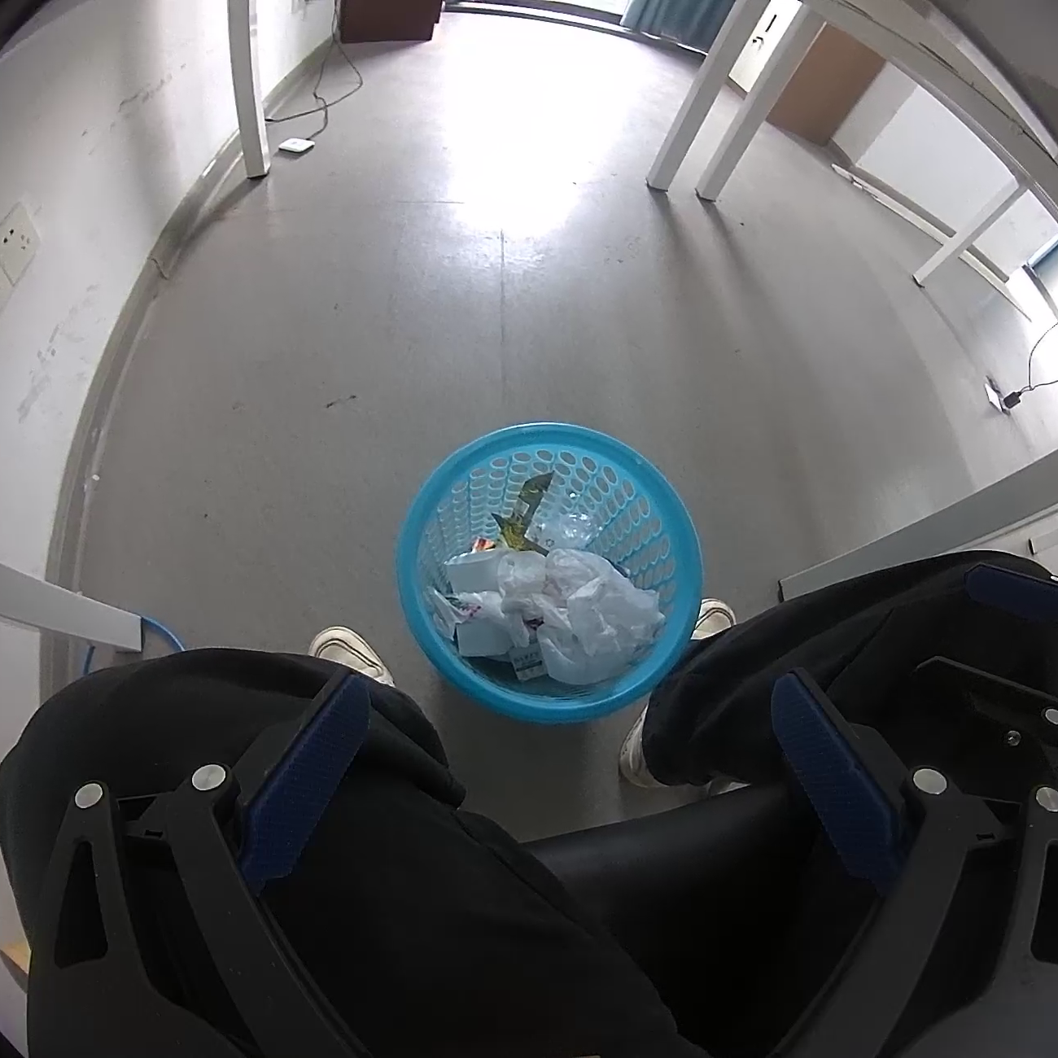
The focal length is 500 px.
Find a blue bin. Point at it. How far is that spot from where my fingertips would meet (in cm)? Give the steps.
Where the fingertips would meet: pixel (568, 668), depth ≈ 13.1 cm
Blue bin: pixel (605, 479), depth ≈ 50.0 cm
Ahead = object depth − fingertip depth = 50.0 − 13.1 = 36.9 cm
Right of the fingertips ≈ 3.6 cm
Down from the fingertips ≈ -9.4 cm
Distance = √(ahead² + right² + down²) = √(36.9² + 3.6² + (-9.4)²) = 38.2 cm
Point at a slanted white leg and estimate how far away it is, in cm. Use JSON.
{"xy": [736, 148], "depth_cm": 90.5}
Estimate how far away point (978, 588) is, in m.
0.171
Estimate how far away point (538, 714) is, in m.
0.369
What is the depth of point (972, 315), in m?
1.508
